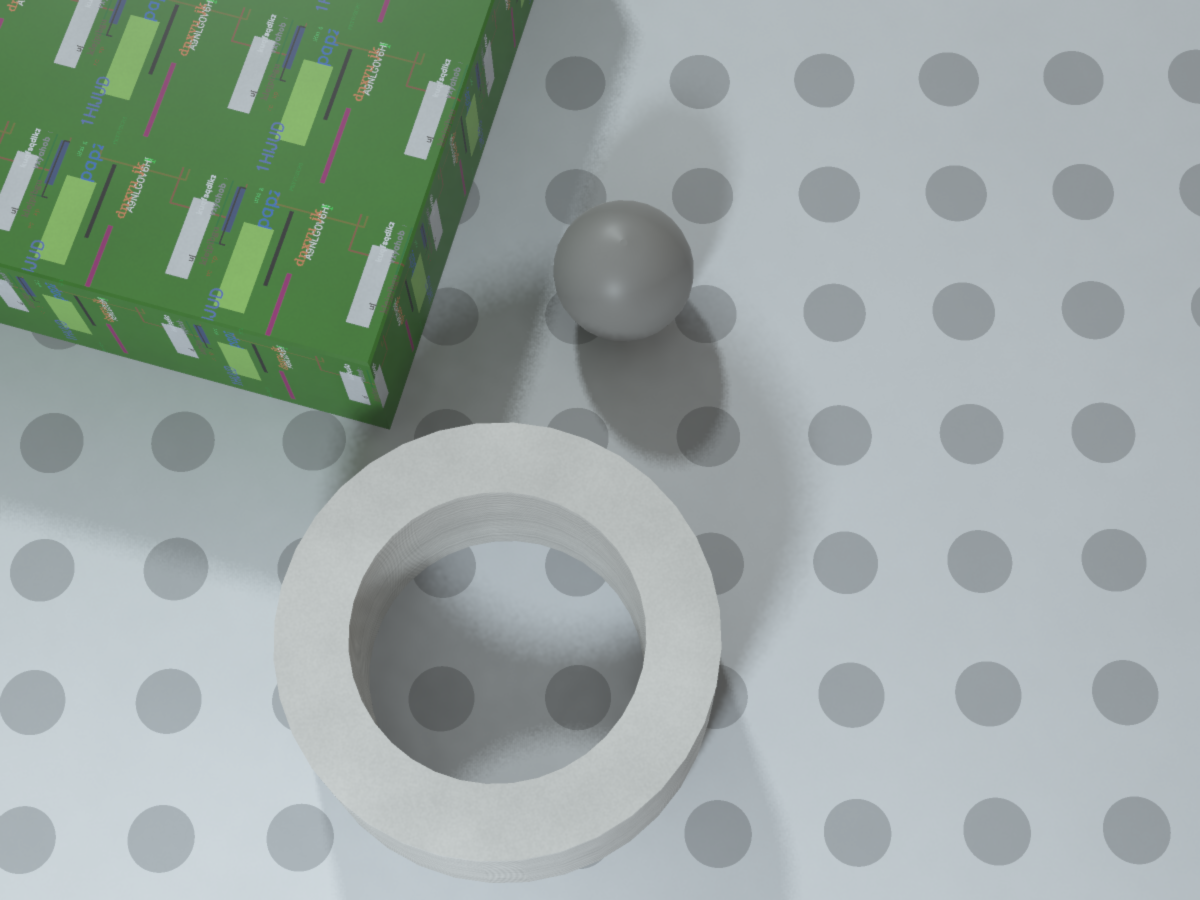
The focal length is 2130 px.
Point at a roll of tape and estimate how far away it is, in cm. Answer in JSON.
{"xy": [446, 517], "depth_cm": 56.5}
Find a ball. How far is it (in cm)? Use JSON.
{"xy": [623, 270], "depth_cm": 58.3}
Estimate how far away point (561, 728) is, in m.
0.583
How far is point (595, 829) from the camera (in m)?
0.527
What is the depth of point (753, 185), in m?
0.632
